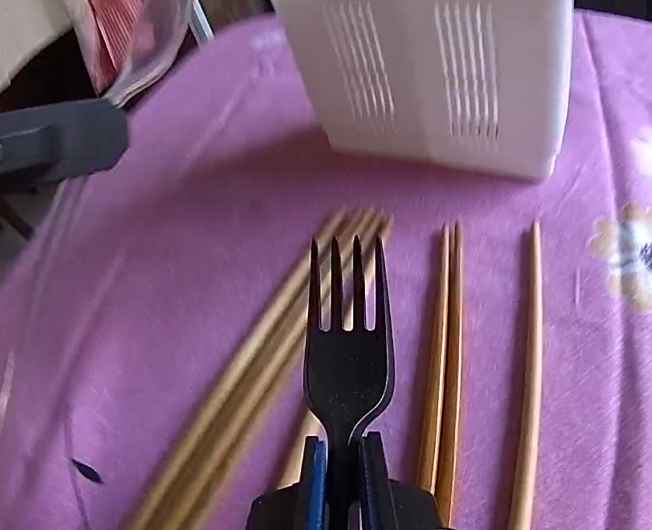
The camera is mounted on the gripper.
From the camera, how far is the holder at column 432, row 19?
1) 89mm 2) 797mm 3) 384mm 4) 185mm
4
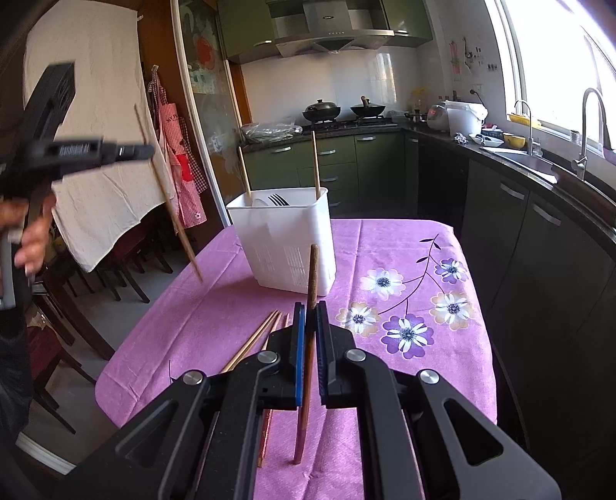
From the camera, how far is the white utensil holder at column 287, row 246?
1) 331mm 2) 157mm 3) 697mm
1
